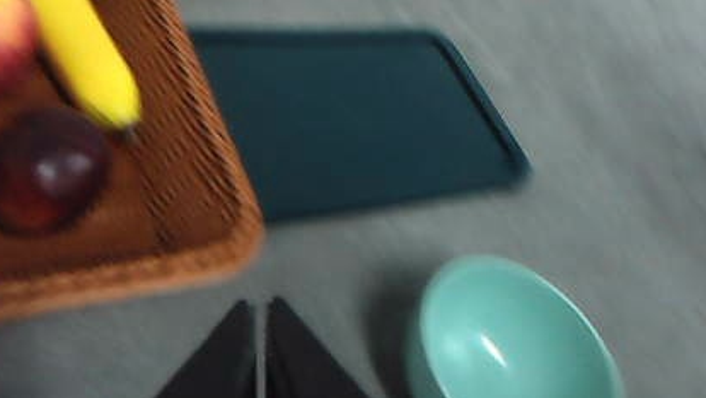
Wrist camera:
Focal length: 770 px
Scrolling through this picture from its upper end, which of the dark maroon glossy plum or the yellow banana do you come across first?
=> the yellow banana
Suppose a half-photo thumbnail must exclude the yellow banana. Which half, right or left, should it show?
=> right
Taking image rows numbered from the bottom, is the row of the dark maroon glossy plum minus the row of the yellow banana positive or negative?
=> negative
